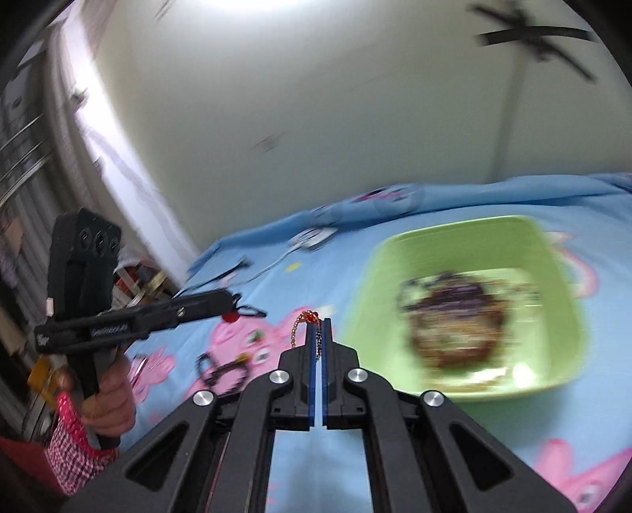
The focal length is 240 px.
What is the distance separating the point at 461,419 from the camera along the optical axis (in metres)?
0.05

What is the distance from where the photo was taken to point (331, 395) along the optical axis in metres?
0.07

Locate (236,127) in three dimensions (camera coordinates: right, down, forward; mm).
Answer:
(-164, -284, 412)

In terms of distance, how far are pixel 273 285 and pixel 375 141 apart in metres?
0.28

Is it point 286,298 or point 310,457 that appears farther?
point 286,298

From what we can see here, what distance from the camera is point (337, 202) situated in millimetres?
436

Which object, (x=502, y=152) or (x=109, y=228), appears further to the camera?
(x=502, y=152)

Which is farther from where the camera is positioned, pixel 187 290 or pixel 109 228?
pixel 187 290

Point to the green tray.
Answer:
(553, 268)

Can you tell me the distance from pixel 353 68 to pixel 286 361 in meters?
0.37

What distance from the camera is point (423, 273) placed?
23.5cm

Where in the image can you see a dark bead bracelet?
(221, 371)

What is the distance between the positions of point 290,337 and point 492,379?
21.2 cm

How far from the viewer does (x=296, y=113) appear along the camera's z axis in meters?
0.35

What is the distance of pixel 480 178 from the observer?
28.1 cm

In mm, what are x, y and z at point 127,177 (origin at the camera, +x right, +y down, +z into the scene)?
(-663, -318, 616)

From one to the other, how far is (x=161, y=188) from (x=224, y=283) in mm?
490

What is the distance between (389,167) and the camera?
346 millimetres

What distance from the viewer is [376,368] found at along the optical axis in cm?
16.8
